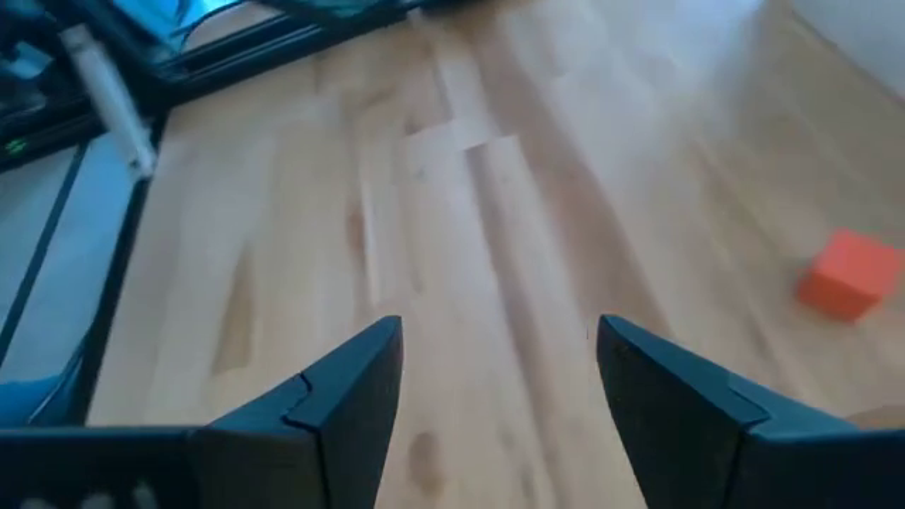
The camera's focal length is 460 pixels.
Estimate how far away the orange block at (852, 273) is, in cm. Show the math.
Actual span ≈ 4.2 cm
Opposite edges: (831, 316), (870, 239)
Apparent span = √((870 - 831)² + (316 - 239)²) = 86 px
Depth = focal length × actual span / apparent span = 460 × 4.2 / 86 = 22.5 cm
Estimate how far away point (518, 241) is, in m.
0.313
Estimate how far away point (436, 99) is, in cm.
41.1
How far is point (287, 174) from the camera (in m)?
0.412
